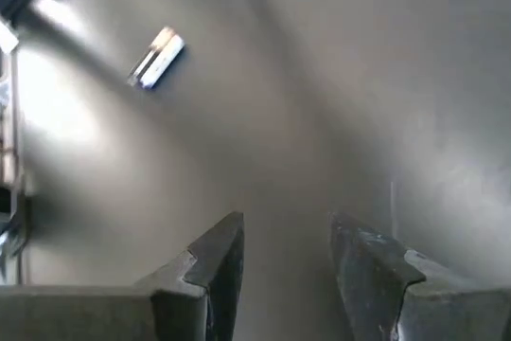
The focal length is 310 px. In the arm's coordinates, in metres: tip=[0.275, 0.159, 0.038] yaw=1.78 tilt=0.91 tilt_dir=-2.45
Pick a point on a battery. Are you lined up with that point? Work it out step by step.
Battery: at (158, 57)
Going straight down, the gripper lands at: (320, 243)
Gap right in the image ≈ -0.111 m
Gap up in the image ≈ 0.151 m
Image right, in the arm's axes = (cos(yaw), sin(yaw)) = (cos(1.78), sin(1.78)) = (-0.208, 0.978)
Image up, in the arm's axes = (-sin(yaw), cos(yaw)) = (-0.978, -0.208)
Move = gap right × image right + gap up × image up = -0.111 × (-0.208, 0.978) + 0.151 × (-0.978, -0.208) = (-0.125, -0.140) m
Target = tip + move = (0.275, 0.159) + (-0.125, -0.140) = (0.150, 0.019) m
Distance to move = √((-0.125)² + (-0.140)²) = 0.188 m
Lined up (within 0.02 m)? 0.188 ≥ 0.02, so no
